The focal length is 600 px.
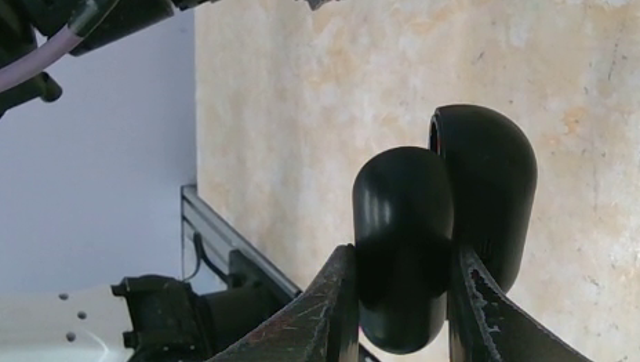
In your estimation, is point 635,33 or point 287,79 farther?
point 287,79

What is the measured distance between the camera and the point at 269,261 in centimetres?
62.2

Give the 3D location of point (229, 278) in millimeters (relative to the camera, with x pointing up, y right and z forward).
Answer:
(-106, -94, 677)

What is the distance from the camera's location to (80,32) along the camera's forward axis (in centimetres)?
24.2

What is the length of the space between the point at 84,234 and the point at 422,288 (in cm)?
76.9

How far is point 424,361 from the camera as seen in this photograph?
1.292 ft

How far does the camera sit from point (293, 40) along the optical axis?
1.710 feet

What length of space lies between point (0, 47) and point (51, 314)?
295 mm

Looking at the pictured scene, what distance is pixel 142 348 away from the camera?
1.698 feet

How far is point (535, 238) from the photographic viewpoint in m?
0.292

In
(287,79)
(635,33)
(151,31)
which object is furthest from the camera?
(151,31)

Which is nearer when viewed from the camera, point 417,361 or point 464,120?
point 464,120

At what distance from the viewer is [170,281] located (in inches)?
22.49

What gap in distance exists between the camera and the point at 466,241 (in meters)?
0.137

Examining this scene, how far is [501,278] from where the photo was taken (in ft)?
0.479

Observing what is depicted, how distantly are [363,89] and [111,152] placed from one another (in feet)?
1.600

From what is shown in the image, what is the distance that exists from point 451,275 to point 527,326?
4.6 cm

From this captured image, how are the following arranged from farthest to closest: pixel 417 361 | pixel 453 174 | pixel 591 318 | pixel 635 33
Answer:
1. pixel 417 361
2. pixel 591 318
3. pixel 635 33
4. pixel 453 174

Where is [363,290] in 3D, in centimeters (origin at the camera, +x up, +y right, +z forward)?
(-2.5, 1.0, 13.8)

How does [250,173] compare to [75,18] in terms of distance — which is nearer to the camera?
[75,18]

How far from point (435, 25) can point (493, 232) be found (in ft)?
0.776

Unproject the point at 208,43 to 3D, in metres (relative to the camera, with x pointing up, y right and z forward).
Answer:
(0.158, -0.124, 0.716)

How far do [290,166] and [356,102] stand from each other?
132 mm
